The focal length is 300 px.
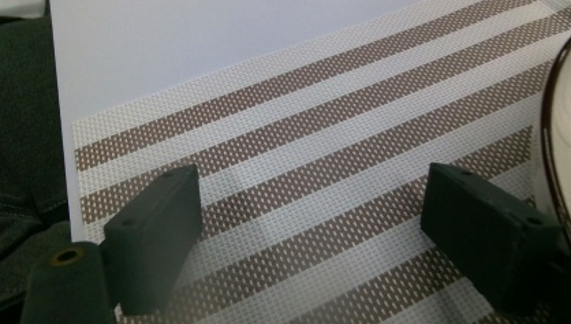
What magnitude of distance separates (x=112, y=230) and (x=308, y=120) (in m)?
0.084

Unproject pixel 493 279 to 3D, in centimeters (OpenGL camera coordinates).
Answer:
(4.6, -2.6, -6.5)

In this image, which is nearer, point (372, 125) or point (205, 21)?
point (372, 125)

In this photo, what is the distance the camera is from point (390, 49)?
0.462 feet

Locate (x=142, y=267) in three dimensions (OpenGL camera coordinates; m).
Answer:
(-0.030, -0.022, -0.062)

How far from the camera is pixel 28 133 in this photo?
0.223m

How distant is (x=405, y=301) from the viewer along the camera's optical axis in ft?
0.301

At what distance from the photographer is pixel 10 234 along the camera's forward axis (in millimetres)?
205

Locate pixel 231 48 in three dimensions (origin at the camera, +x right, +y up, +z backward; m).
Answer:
(-0.026, 0.055, -0.145)

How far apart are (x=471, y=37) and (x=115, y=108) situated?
169 millimetres

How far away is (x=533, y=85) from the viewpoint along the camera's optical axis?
0.128 m

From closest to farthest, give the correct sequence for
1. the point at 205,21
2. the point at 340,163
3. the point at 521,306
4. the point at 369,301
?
1. the point at 521,306
2. the point at 369,301
3. the point at 340,163
4. the point at 205,21

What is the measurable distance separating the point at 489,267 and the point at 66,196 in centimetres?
28.6

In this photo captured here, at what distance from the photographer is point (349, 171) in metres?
0.113

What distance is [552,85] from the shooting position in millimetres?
86

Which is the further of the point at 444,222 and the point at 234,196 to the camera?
the point at 234,196

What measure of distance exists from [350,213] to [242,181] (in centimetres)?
4.1

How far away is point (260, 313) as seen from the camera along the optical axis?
92 millimetres

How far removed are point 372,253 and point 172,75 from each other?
4.53 inches

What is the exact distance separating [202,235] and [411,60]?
0.119 metres

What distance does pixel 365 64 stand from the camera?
0.137m

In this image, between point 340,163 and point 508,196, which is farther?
point 340,163

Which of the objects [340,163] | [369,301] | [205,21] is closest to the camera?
[369,301]
